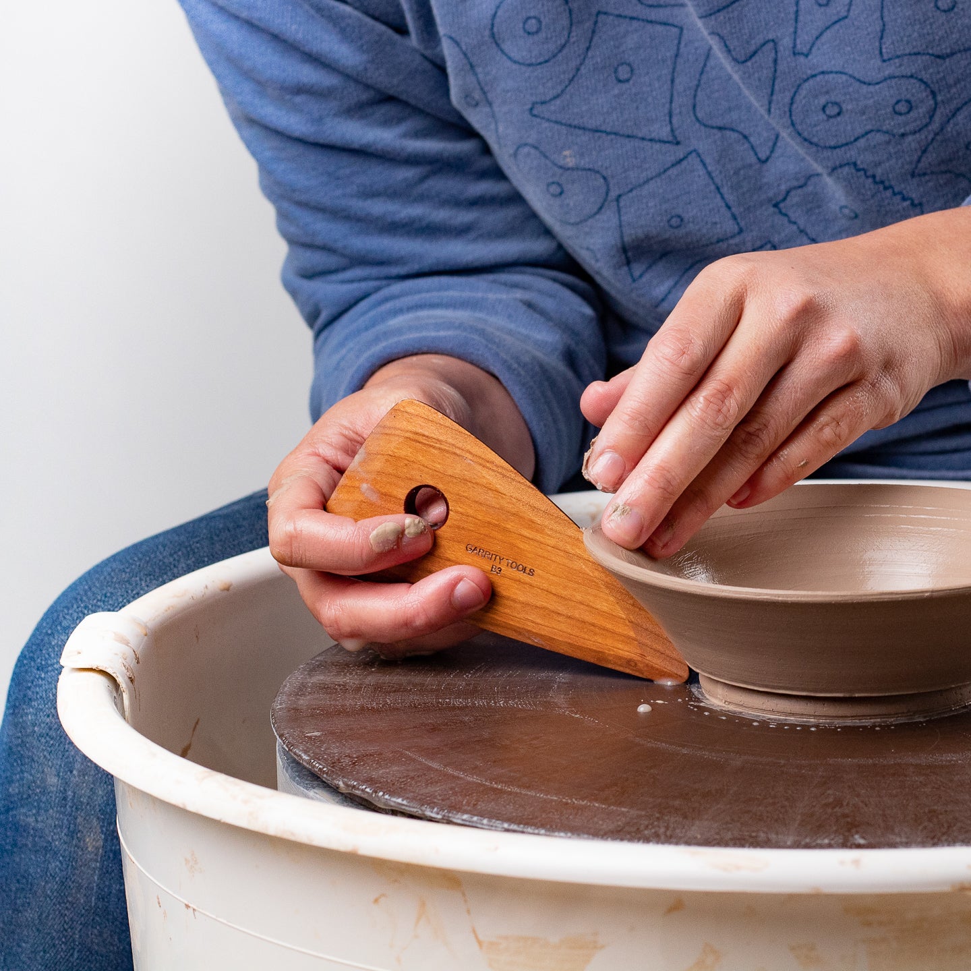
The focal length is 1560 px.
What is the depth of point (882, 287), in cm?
53.5
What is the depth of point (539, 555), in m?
0.56
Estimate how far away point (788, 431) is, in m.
0.54
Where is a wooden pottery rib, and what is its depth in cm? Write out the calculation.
Position in the image: (505, 544)
Edges: (371, 436), (680, 681)
Apparent span = sqrt((680 - 371)^2 + (681 - 436)^2) = 394 px
True span: about 14.0 cm
Distance = focal length * true span / apparent span = 1560 * 14.0 / 394 = 55.4 cm
